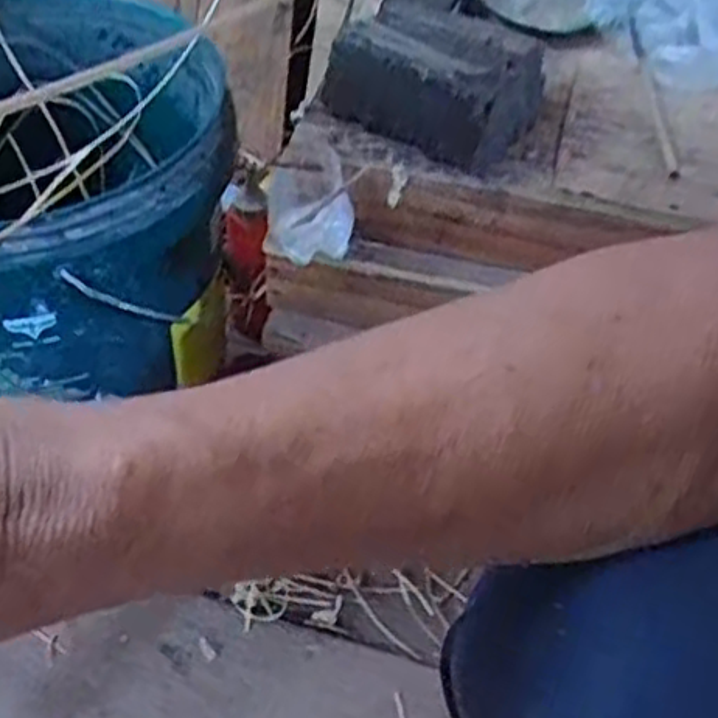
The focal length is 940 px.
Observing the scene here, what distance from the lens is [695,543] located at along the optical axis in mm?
252

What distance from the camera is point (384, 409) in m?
0.205

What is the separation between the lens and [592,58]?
2.222 ft

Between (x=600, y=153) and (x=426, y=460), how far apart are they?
0.453 meters

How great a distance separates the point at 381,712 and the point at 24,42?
567 millimetres

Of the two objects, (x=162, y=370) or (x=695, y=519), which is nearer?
(x=695, y=519)

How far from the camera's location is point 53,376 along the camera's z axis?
645mm

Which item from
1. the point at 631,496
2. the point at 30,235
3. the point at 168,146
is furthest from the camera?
the point at 168,146

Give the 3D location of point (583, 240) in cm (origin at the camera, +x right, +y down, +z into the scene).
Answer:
(14.0, -7.4, 59.9)

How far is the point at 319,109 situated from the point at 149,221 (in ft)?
0.421

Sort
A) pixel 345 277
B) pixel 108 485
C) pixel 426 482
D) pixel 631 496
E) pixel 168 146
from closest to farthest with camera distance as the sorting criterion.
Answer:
pixel 108 485 < pixel 426 482 < pixel 631 496 < pixel 345 277 < pixel 168 146

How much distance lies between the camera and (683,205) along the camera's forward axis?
22.62 inches

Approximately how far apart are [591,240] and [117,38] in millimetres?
398

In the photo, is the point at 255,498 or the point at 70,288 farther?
the point at 70,288

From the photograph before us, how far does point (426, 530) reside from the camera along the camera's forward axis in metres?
0.206

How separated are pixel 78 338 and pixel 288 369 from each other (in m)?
0.444

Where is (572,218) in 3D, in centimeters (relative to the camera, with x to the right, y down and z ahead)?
(13.0, -8.5, 58.4)

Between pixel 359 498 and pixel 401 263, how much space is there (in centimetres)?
43.6

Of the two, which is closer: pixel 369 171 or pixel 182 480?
pixel 182 480

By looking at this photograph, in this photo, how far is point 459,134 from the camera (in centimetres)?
57.7

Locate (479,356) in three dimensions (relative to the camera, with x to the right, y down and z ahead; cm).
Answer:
(2.8, 0.0, 21.7)

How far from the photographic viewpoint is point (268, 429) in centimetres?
18.9

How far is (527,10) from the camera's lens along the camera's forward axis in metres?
0.707
